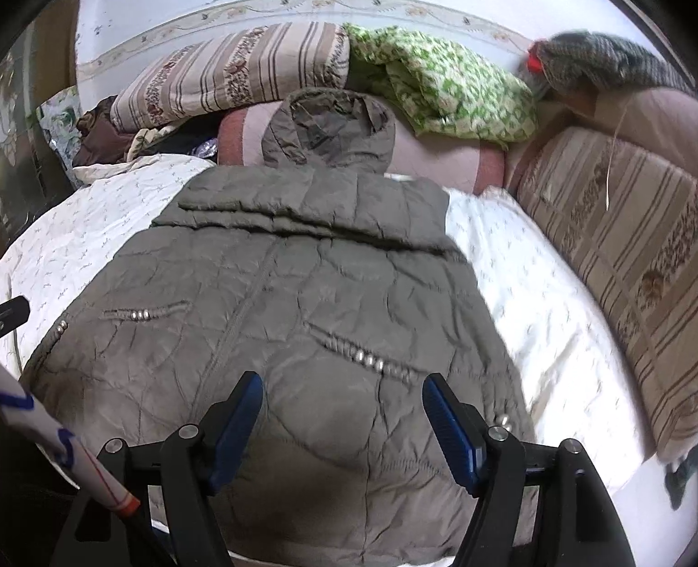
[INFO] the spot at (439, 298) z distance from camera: 288 millimeters
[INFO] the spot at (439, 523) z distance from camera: 124 millimeters
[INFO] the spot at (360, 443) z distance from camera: 165 millimeters
